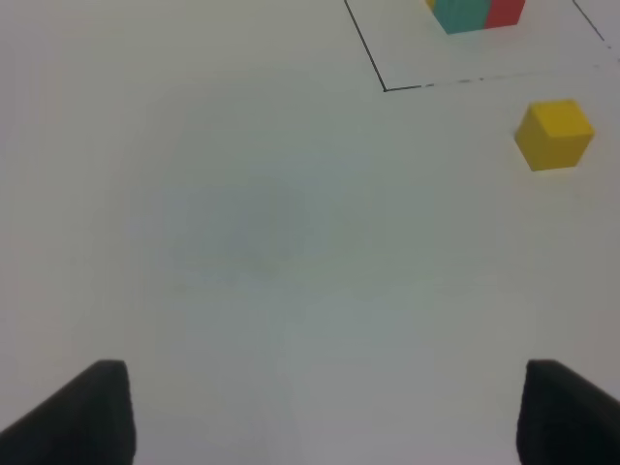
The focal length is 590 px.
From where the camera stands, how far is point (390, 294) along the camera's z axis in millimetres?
414

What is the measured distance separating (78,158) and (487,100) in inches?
14.05

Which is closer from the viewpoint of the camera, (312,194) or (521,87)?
(312,194)

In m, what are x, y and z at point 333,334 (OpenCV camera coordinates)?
(0.012, 0.066, 0.394)

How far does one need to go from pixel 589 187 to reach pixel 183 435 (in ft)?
1.190

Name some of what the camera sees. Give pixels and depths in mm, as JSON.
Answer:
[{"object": "yellow cube", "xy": [552, 135], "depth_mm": 459}]

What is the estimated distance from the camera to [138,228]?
438mm

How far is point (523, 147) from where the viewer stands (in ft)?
1.631

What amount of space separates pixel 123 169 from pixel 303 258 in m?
0.166

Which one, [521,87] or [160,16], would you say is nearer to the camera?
[521,87]

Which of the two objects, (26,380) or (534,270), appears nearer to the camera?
(26,380)

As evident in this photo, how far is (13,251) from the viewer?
0.421 m

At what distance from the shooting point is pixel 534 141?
0.480 m

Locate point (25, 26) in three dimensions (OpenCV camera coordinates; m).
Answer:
(-0.278, -0.202, 0.569)

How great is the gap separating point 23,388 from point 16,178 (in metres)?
0.177

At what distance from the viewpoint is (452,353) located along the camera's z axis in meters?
0.390

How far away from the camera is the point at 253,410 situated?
362mm

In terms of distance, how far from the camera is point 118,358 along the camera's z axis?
377mm
